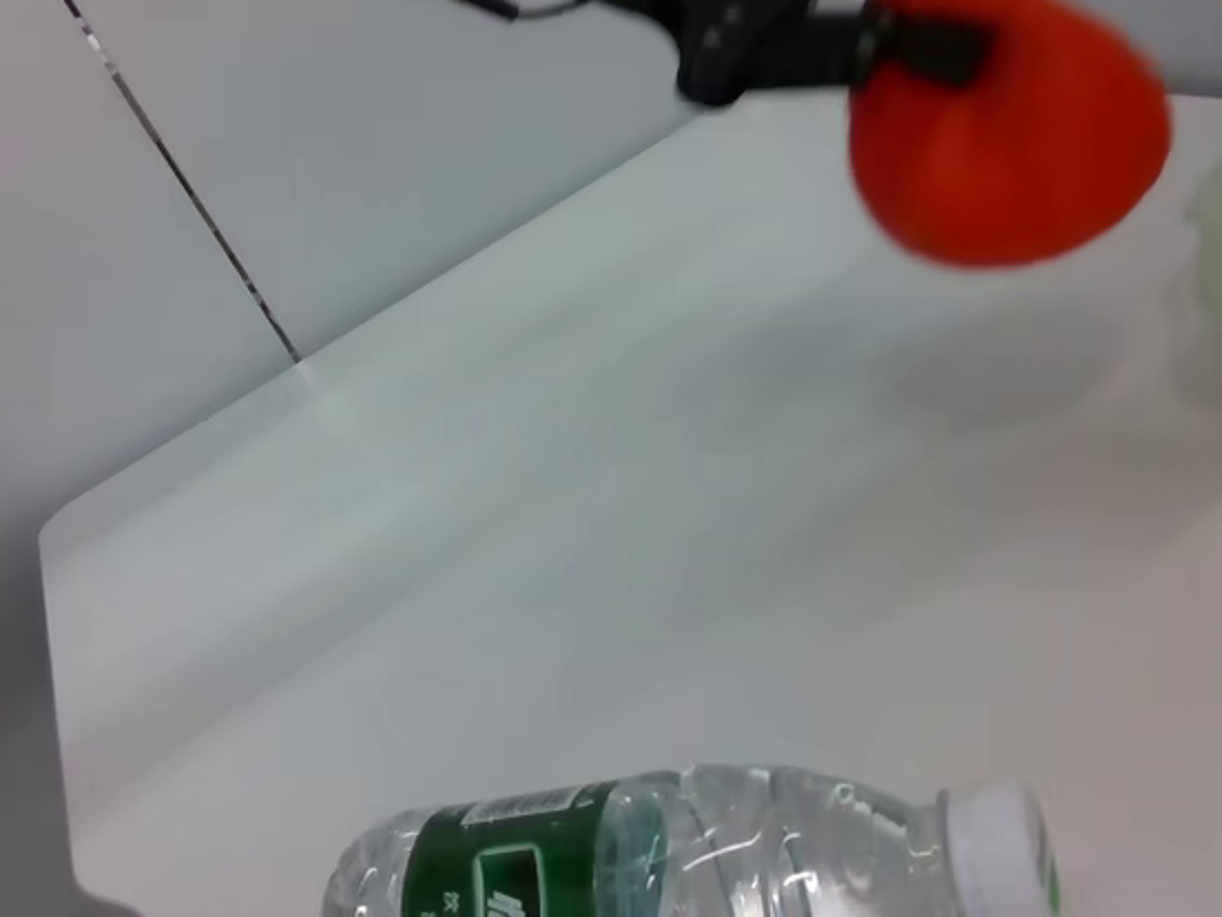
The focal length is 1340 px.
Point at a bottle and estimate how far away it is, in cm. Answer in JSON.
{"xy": [707, 840], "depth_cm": 31.2}
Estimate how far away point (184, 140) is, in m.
0.826
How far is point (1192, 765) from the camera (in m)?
0.335
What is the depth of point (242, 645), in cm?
59.7
